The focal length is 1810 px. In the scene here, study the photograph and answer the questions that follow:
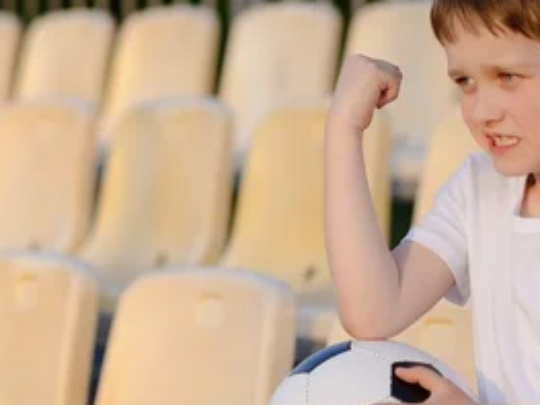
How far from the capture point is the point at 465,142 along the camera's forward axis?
3626mm

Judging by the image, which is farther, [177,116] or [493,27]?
[177,116]

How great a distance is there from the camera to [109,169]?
16.3ft

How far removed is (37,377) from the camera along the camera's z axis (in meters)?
3.44

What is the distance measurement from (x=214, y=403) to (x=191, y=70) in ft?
11.1

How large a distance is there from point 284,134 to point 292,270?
328 mm

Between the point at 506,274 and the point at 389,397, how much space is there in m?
0.22

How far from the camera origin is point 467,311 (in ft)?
8.98

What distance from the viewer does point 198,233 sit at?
459cm

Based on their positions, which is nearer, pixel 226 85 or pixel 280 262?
pixel 280 262

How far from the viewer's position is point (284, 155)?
14.2ft

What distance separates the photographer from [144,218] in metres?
4.79

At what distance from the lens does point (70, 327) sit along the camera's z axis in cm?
337

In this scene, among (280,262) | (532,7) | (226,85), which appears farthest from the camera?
(226,85)

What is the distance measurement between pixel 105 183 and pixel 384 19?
1.15m

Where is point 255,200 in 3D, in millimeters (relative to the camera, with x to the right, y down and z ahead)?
(-35, -5, 4423)

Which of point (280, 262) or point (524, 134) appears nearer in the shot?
point (524, 134)

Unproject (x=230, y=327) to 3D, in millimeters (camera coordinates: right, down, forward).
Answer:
(-66, 211, 3045)

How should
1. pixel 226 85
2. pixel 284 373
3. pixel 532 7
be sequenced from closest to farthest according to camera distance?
pixel 532 7
pixel 284 373
pixel 226 85

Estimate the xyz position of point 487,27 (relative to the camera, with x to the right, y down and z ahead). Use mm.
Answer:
(242, -194, 2007)

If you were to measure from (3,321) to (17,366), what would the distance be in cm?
11

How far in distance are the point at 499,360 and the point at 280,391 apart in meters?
0.26

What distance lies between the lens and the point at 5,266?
3.58 m
